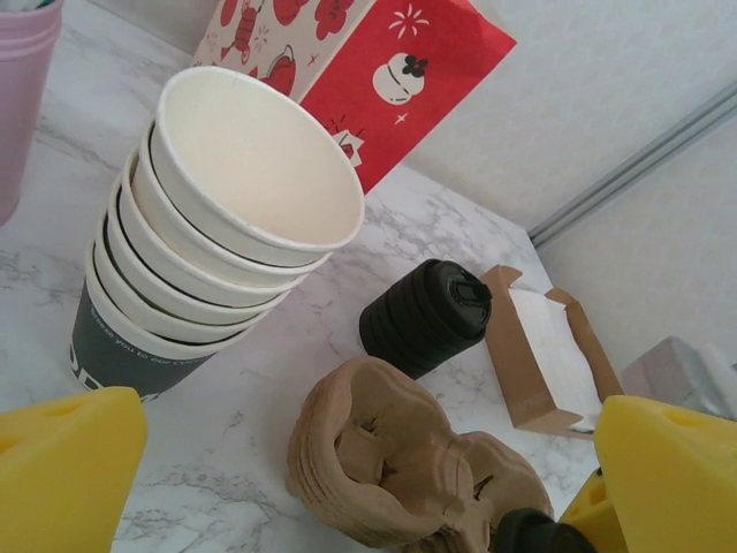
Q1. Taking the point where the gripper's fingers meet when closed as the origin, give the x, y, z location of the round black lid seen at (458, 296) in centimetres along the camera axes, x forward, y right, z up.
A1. (30.3, 8.0, 1.0)

